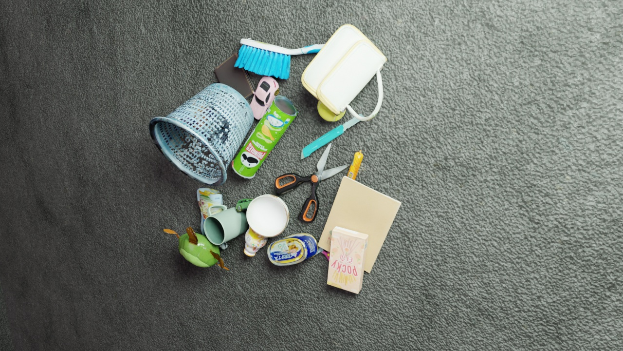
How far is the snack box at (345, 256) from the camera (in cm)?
108.9
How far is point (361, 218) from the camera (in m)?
1.064
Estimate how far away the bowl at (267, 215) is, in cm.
118.7
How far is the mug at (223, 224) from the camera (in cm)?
127.1
